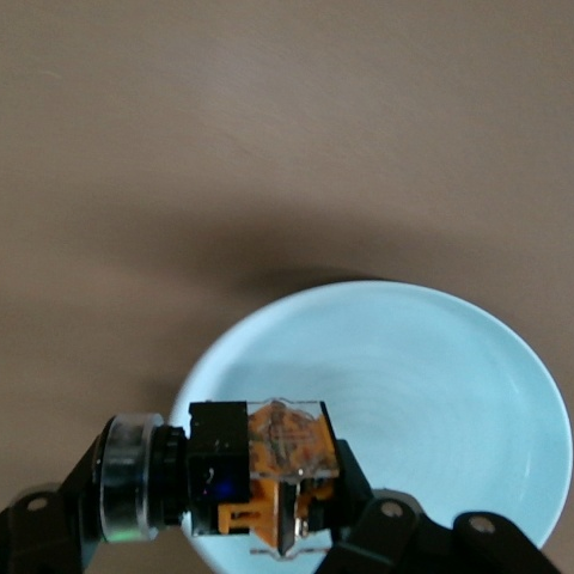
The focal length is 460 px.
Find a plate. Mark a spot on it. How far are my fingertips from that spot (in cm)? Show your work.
Where the fingertips would meet: pixel (227, 457), depth ~ 16.4 cm
Plate: pixel (447, 407), depth ~ 22.8 cm
Ahead = object depth - fingertip depth = 22.8 - 16.4 = 6.4 cm
Right of the fingertips ~ 10.5 cm
Down from the fingertips ~ -0.1 cm
Distance = sqrt(ahead**2 + right**2 + down**2) = sqrt(6.4**2 + 10.5**2 + (-0.1)**2) = 12.3 cm
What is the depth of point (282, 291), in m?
0.220
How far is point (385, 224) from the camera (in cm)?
20.9
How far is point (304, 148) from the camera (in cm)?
20.4
